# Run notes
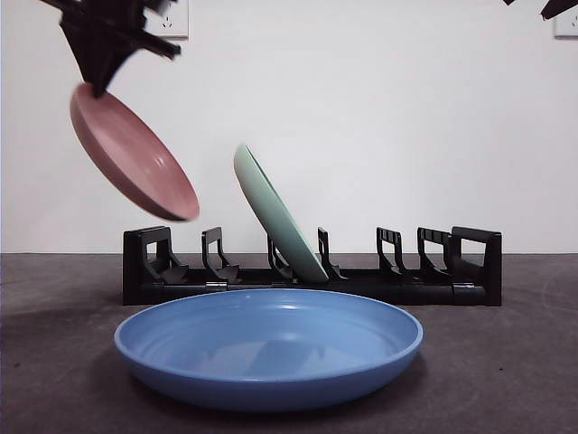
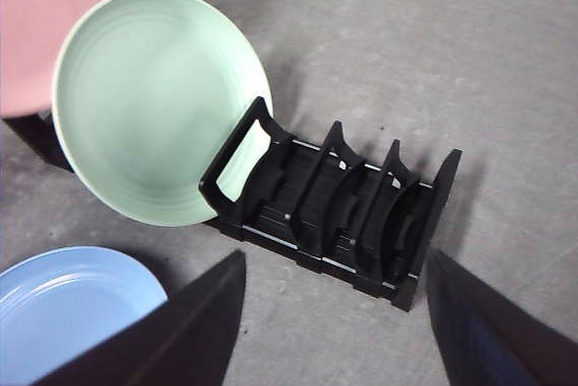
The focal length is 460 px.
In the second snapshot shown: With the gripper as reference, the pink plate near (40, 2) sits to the left.
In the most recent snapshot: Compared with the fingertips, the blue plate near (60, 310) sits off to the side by 0.232 m to the left.
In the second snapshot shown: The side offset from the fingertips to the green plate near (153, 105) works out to 0.158 m to the left.
